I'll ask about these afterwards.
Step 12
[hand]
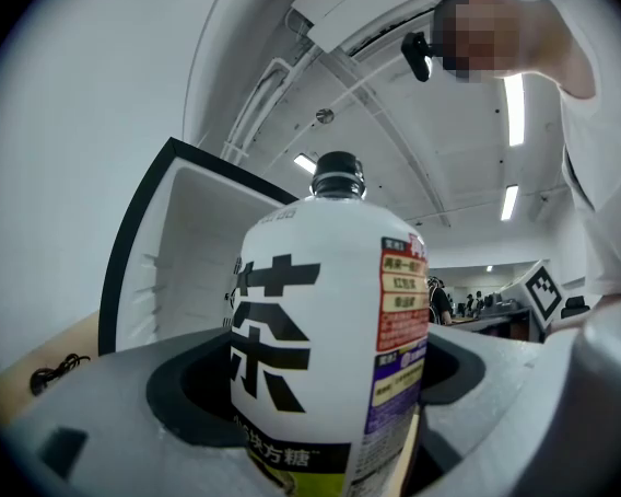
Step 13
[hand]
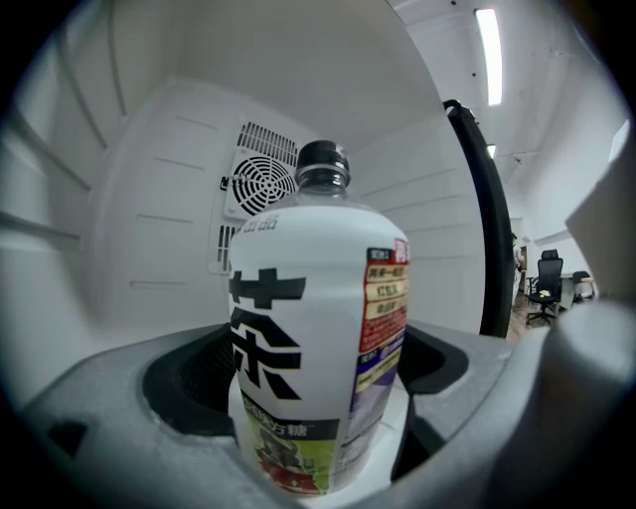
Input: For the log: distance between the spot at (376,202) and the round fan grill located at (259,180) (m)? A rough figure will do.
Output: I'd say 0.2 meters.
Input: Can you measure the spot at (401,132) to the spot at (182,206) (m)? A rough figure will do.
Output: Just about 0.3 meters.
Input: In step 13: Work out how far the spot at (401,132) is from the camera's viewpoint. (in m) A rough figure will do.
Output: Roughly 0.2 meters.
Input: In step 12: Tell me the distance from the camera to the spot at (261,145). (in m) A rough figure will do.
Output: Its depth is about 3.1 meters.
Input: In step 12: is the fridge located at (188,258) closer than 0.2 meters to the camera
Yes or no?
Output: no
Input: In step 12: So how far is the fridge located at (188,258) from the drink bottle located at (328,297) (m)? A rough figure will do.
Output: Around 0.4 meters, point to point.
